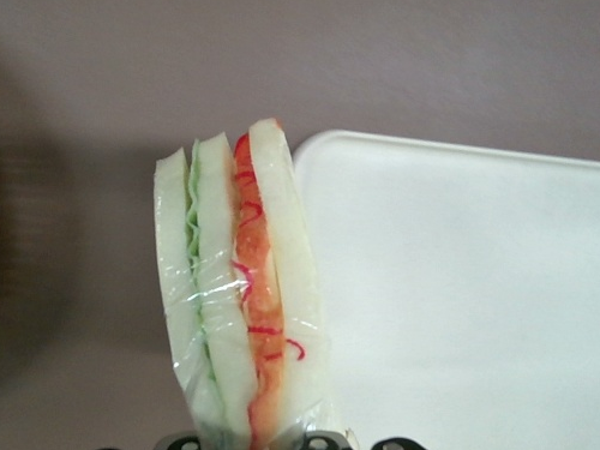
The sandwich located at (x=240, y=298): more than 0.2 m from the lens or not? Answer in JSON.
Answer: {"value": false}
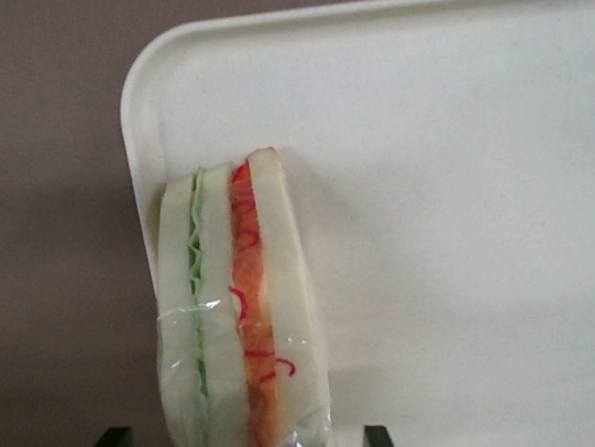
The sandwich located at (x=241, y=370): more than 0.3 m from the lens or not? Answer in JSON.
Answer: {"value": false}
